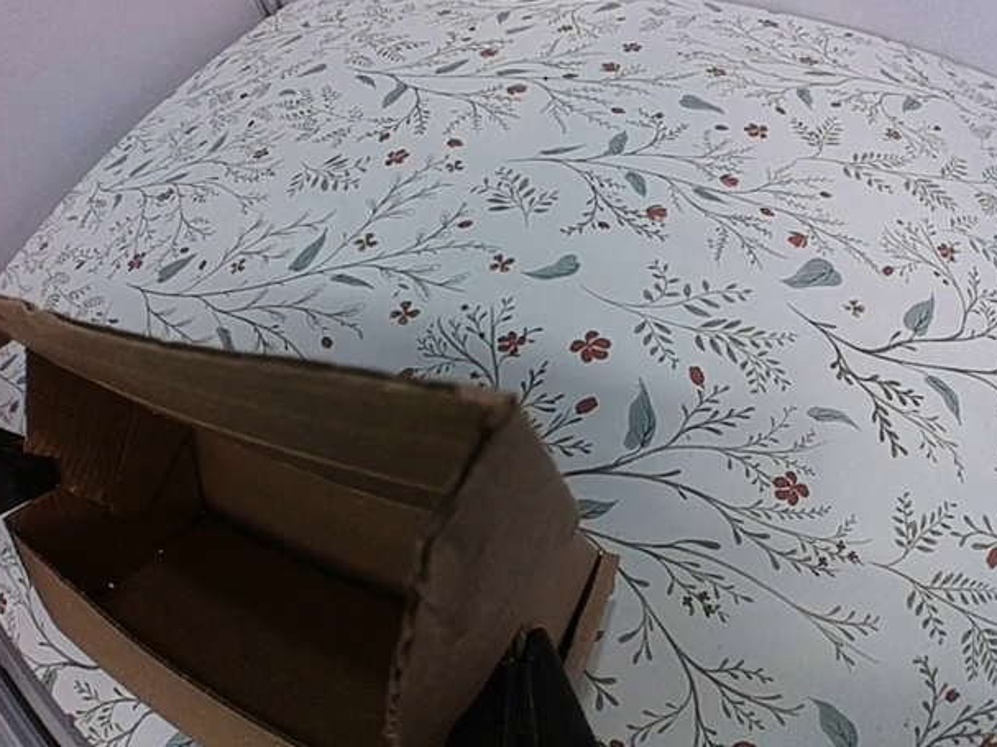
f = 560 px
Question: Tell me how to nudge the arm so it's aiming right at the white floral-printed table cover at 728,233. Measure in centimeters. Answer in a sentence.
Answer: To face the white floral-printed table cover at 728,233 head-on, the hand should translate 11.3 cm right and 3.4 cm up.

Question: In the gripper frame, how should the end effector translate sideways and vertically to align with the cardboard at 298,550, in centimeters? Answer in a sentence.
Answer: To center the cardboard at 298,550 on the tool axis, the gripper moves 8.1 cm left and 5.9 cm down.

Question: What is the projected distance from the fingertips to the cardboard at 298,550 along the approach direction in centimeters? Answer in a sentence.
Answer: To be level with the cardboard at 298,550, the gripper must still advance 8.5 cm.

